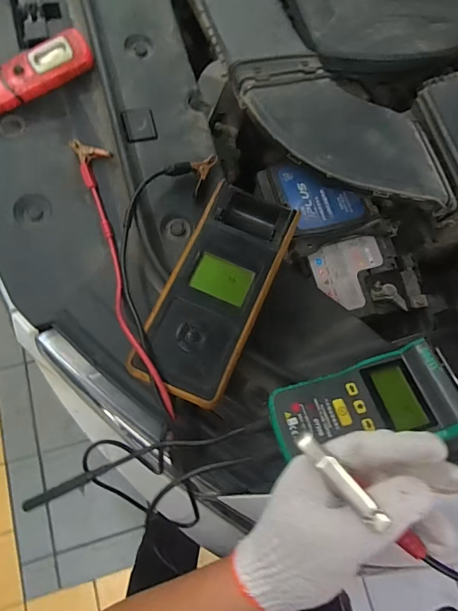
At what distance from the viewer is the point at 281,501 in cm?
26.9

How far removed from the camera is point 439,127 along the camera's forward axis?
59.1 cm

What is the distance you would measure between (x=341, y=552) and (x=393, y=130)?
20.38 inches

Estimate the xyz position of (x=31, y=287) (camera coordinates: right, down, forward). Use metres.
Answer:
(-0.246, -0.023, 0.501)

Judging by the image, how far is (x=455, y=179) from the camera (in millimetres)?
583

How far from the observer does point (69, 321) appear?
1.551 ft

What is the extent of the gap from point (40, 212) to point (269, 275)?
0.318 m

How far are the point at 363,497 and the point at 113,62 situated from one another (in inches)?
24.47

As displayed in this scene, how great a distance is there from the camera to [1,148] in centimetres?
53.9

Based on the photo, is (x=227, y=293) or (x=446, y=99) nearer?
(x=227, y=293)

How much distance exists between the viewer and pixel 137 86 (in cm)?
56.9

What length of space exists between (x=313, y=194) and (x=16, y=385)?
122.4cm

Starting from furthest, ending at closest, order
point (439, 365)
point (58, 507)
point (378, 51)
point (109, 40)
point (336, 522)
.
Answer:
point (58, 507), point (378, 51), point (109, 40), point (439, 365), point (336, 522)

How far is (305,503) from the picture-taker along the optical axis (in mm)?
255

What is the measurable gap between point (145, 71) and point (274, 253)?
35.7 cm

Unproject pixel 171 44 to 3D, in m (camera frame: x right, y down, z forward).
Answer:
(-0.085, -0.389, 0.598)

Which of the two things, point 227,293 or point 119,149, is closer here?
point 227,293

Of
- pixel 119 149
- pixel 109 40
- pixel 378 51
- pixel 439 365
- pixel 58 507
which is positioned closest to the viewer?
pixel 439 365

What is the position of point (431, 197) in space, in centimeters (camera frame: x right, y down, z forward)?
(26.5, -14.2, 52.8)

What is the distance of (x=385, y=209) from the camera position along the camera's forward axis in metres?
0.652

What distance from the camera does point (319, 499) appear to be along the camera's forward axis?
0.252m

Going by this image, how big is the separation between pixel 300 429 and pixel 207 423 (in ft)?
0.351

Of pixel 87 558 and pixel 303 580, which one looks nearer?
pixel 303 580
